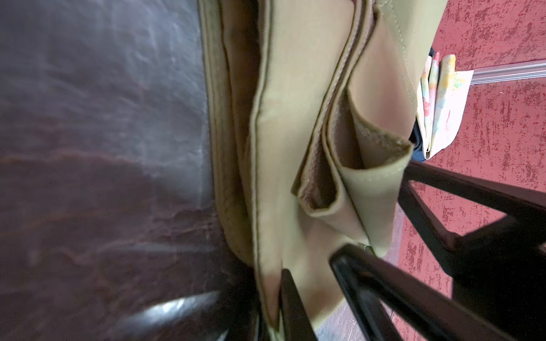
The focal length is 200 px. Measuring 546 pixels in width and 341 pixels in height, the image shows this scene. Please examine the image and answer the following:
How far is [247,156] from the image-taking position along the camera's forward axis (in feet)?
0.24

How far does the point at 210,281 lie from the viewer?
79mm

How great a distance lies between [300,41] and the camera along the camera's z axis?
0.07 m

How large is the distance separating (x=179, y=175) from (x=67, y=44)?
37mm

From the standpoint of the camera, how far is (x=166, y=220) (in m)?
0.06

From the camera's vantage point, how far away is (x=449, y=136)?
48.4 centimetres

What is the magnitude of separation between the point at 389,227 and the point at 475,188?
0.150ft

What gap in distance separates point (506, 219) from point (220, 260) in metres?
0.15

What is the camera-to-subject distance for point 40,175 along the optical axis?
0.135ft

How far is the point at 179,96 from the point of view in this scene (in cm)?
6.1

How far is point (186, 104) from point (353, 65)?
8.3 centimetres

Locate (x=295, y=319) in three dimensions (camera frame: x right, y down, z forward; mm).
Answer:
(7, 45, 67)

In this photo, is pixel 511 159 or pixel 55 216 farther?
pixel 511 159

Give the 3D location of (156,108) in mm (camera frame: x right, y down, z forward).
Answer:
(-33, -16, 56)

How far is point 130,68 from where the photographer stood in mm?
51

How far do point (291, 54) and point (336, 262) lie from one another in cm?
7.3

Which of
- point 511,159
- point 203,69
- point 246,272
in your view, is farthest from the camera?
point 511,159

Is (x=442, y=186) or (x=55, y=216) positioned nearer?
(x=55, y=216)

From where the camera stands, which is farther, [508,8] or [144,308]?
[508,8]

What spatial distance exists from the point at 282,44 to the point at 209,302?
0.299 ft

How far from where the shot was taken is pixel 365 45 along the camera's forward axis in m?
0.11

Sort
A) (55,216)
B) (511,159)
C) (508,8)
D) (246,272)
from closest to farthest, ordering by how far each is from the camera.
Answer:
(55,216)
(246,272)
(508,8)
(511,159)

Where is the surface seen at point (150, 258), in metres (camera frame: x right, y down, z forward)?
(-0.036, 0.024, 0.060)
